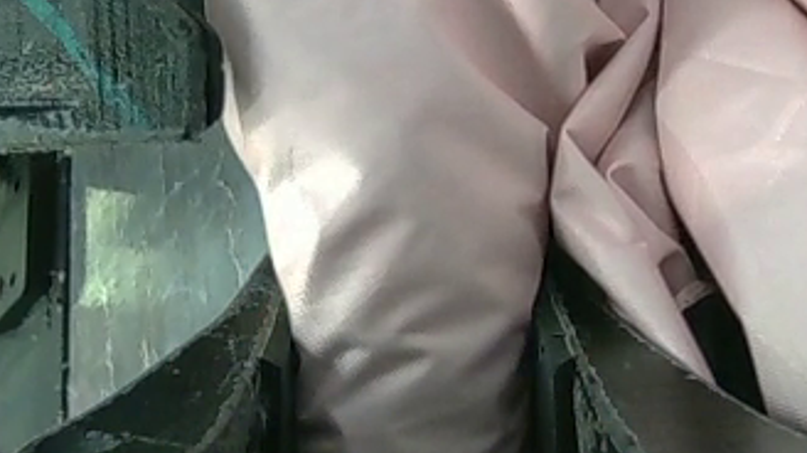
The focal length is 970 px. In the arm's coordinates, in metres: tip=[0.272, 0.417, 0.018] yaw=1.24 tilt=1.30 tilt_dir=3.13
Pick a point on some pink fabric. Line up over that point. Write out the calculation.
Pink fabric: pixel (515, 16)
Going straight down, the gripper lands at: (521, 270)
Error right in the image ≈ 0.043 m
Error up in the image ≈ 0.021 m
Image right, in the arm's axes = (cos(yaw), sin(yaw)) = (cos(1.24), sin(1.24)) = (0.325, 0.946)
Image up, in the arm's axes = (-sin(yaw), cos(yaw)) = (-0.946, 0.325)
Move = error right × image right + error up × image up = 0.043 × (0.325, 0.946) + 0.021 × (-0.946, 0.325) = (-0.006, 0.048) m
Goal = tip + move = (0.272, 0.417) + (-0.006, 0.048) = (0.266, 0.465) m
Distance to move = √((-0.006)² + 0.048²) = 0.048 m
Lined up before the move (within 0.02 m)? 0.048 ≥ 0.02, so no
